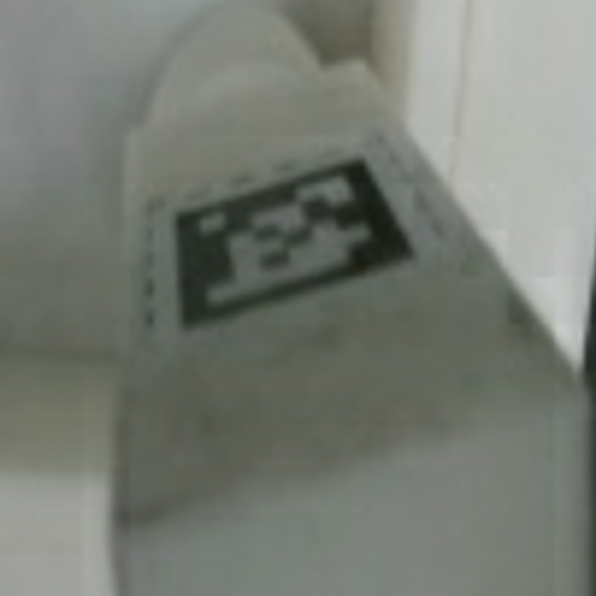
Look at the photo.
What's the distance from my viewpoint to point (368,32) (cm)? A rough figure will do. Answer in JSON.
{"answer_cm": 15}

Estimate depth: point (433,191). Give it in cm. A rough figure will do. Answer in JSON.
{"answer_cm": 9}

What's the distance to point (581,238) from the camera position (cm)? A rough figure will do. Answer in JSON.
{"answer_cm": 13}

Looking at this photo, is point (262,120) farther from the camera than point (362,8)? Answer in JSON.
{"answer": false}

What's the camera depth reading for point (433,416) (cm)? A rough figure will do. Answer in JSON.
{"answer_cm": 7}

